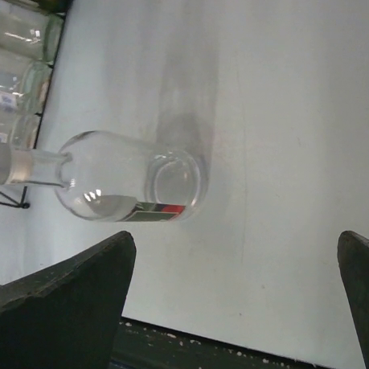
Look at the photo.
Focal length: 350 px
> Does the end effector need a leftward or rightward shift to align with the bottle at (125, 178)? Answer in JSON.
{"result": "left"}
> If the end effector travels 30 centimeters straight along where it's pointed, does it stop short of the bottle at (125, 178)? Answer in JSON.
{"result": false}
